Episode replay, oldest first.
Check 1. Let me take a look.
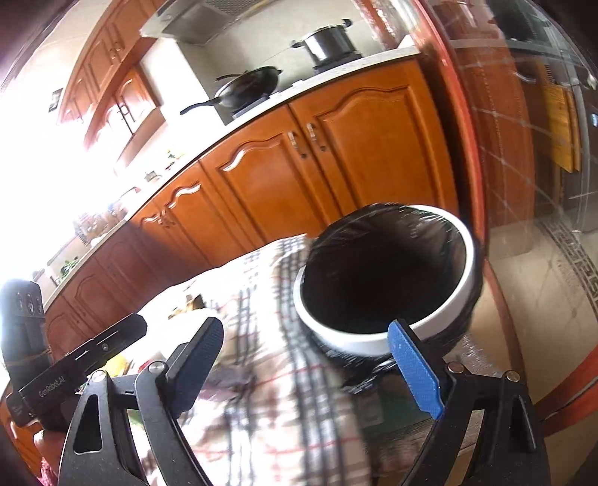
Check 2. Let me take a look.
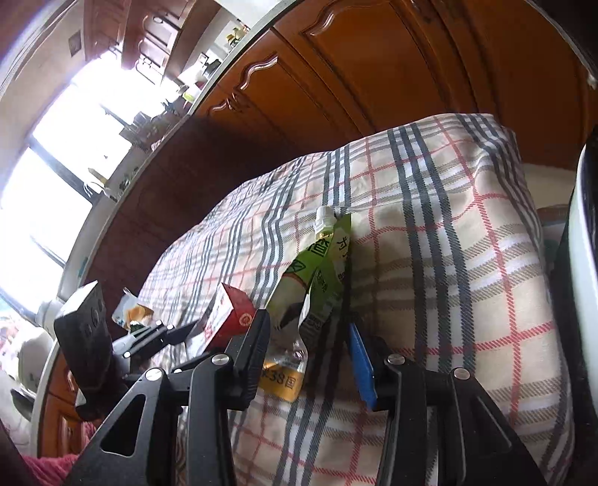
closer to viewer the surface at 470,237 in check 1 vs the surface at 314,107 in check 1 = The surface at 470,237 in check 1
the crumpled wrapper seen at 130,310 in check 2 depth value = 38 cm
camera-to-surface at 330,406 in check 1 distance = 16 cm
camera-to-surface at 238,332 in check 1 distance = 27 cm
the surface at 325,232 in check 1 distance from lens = 29 cm
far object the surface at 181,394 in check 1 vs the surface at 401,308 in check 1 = The surface at 401,308 in check 1
